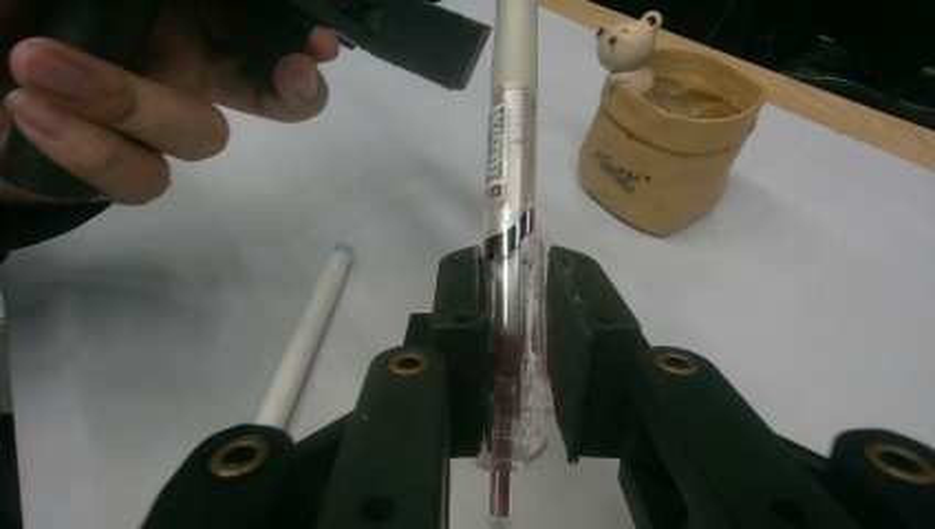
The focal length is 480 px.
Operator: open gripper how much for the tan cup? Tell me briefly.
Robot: Around 73 mm, I'd say.
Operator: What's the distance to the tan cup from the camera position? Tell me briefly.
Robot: It's roughly 230 mm from the lens.
